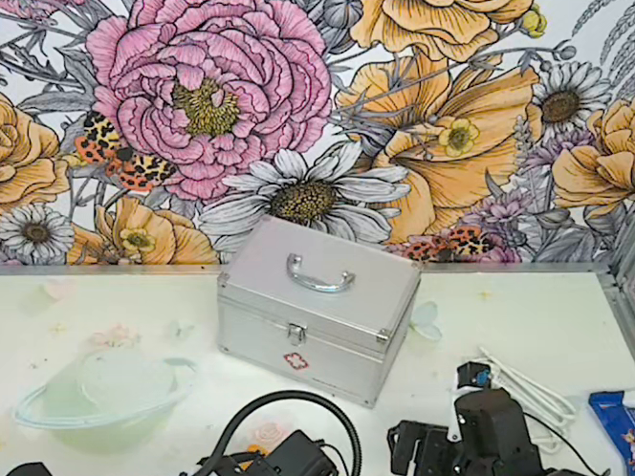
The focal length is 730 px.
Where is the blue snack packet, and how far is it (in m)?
(630, 430), 1.000 m
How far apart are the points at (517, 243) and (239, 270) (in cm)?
53.1
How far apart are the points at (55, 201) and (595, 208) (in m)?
0.880
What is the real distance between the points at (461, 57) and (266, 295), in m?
0.418
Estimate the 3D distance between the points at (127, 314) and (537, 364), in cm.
65.1
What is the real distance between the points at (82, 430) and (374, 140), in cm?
60.5
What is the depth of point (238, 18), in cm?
94.4
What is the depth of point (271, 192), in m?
1.154
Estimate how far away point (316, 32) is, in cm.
95.7
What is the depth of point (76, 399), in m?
1.082
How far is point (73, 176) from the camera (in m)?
1.131
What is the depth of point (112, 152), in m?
1.095
